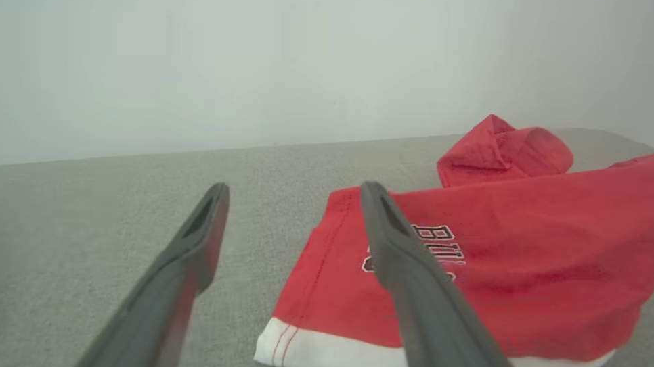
Q1. what is distance of point (602, 323) to the camera
A rough figure will do. Spell it out.
A1. eighteen centimetres

Q2. how far is it point (602, 323) to point (169, 179)
A rough figure will do. Spell it out.
A2. thirty-six centimetres

Q3. If you measured straight from point (481, 222) to point (413, 203) with a ruler, what would you get? A rough figure will do. Spell it out.
A3. four centimetres

Q4. Which one is deeper in the image, point (118, 182) or point (611, 179)?
A4. point (118, 182)

Q5. Which is nearer to the camera, would you say: point (232, 70) or point (481, 222)?
A5. point (481, 222)

Q6. Depth to point (413, 203), please. A rough figure will do. Spell it out.
A6. twenty-three centimetres

Q7. What is the direct line distance between point (611, 179) and point (118, 182)? A rough figure will do. Spell it out.
A7. forty-one centimetres

